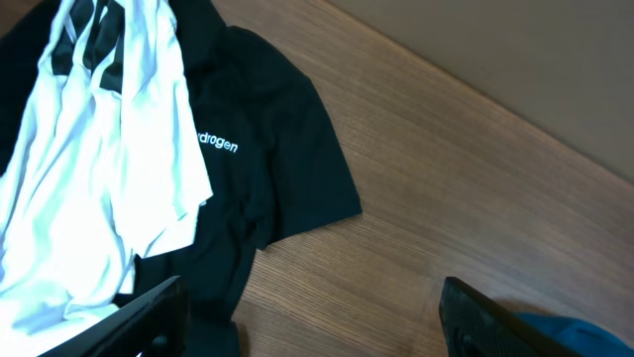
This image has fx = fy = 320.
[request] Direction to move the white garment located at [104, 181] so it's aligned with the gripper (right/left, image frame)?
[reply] right
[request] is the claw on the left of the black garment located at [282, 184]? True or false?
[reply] false
